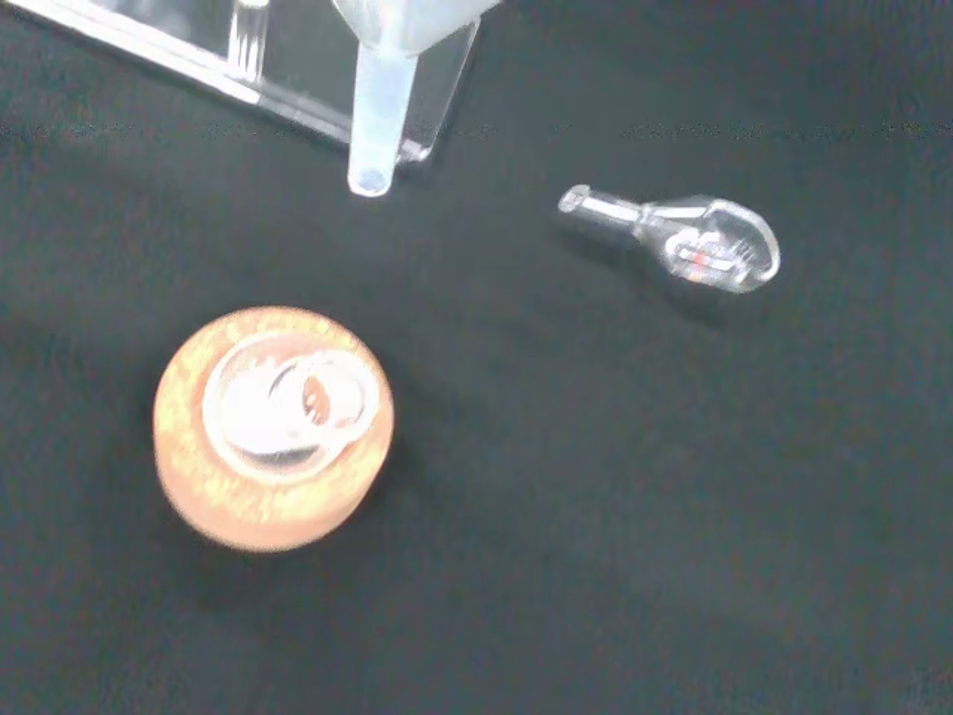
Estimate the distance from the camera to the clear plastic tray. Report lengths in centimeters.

41.1

